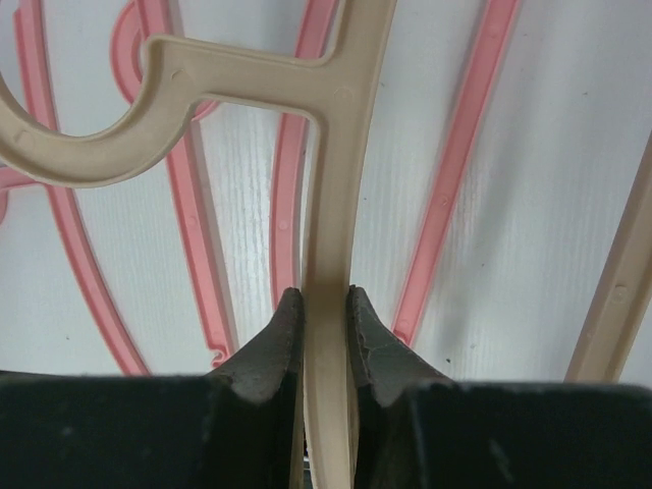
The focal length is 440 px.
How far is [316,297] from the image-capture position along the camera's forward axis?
0.452 feet

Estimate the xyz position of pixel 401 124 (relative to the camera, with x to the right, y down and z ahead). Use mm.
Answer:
(44, -70, 256)

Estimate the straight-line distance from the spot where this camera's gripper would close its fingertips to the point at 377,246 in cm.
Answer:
13.0

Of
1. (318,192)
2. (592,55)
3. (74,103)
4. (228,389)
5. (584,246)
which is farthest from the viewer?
(74,103)

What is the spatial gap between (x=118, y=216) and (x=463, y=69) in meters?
0.238

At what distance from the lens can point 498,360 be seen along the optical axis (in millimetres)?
279

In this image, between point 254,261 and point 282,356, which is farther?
point 254,261

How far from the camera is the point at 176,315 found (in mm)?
310

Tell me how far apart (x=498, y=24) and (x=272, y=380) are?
237mm

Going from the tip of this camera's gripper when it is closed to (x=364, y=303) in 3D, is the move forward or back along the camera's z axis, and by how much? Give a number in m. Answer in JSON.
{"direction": "back", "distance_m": 0.025}

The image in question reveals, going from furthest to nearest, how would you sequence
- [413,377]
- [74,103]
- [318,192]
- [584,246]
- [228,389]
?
[74,103]
[584,246]
[318,192]
[413,377]
[228,389]

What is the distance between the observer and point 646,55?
0.743ft

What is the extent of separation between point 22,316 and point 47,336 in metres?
0.024

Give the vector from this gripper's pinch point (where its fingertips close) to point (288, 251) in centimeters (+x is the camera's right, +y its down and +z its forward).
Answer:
(-2.4, -1.3, 13.5)

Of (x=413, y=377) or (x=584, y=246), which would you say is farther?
(x=584, y=246)

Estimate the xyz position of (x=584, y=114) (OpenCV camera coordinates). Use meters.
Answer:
(0.142, -0.071, 0.238)

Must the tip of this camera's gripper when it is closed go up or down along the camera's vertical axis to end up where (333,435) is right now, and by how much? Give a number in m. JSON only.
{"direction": "down", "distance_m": 0.045}

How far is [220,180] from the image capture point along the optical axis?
282 millimetres

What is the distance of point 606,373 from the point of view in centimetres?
24.5

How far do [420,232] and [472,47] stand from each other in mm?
107

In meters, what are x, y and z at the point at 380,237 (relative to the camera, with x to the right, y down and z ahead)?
(0.034, -0.004, 0.273)

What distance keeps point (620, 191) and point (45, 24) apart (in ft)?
1.188

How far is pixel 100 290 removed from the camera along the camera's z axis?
0.314m

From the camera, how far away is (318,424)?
14.3 centimetres

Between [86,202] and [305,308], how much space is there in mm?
242

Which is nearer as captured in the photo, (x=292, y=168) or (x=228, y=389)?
(x=228, y=389)

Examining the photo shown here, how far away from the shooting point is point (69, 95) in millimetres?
287
